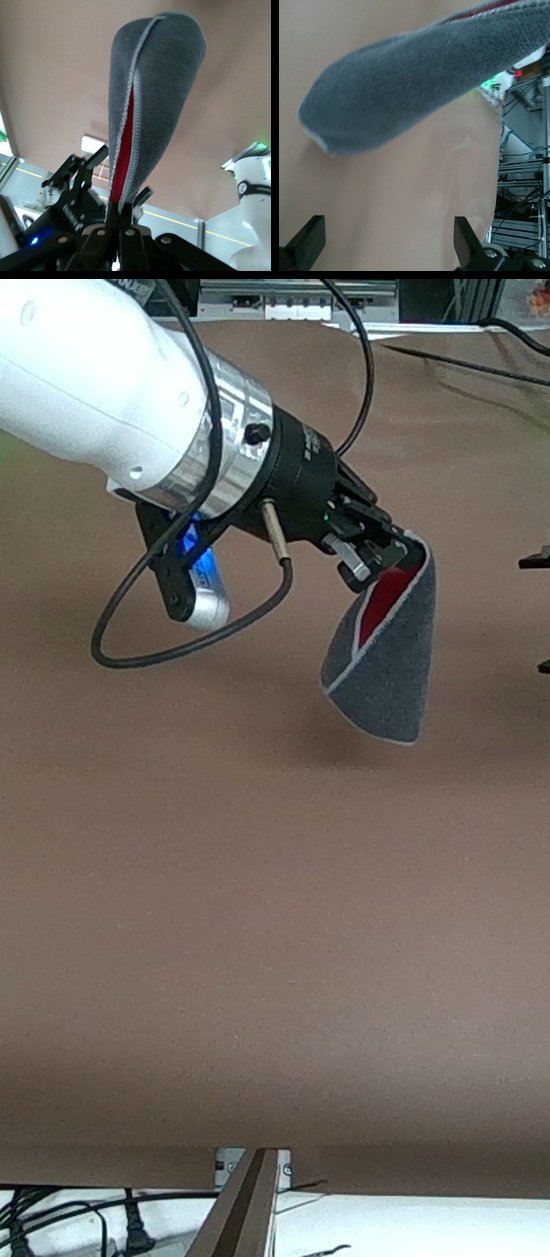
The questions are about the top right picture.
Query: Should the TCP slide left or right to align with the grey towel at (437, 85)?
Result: To reach the grey towel at (437, 85), the hand has to go right.
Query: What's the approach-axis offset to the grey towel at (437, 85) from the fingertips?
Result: Projected onto the approach axis, the distance from the fingertips to the grey towel at (437, 85) comes to 53 millimetres.
